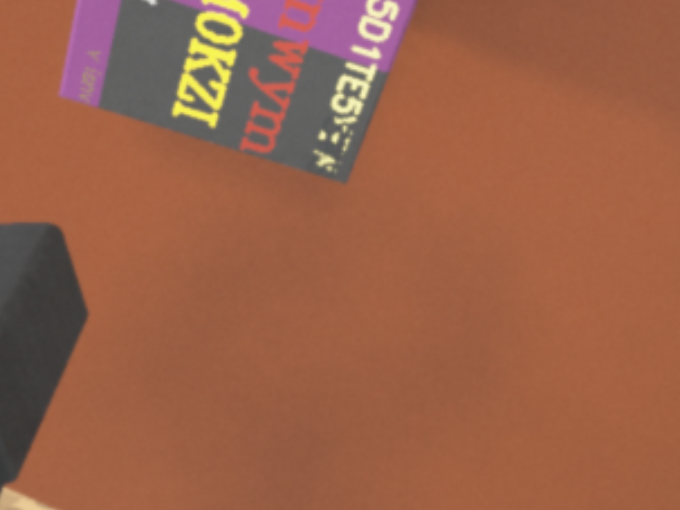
the surface at [674, 88] z distance from camera - 30.0 centimetres.
the surface at [378, 504] depth from viewpoint - 43.0 centimetres.
the surface at [665, 371] camera distance - 37.2 centimetres.
depth reading for the surface at [212, 239] - 35.2 centimetres.
depth of the surface at [454, 169] - 32.6 centimetres.
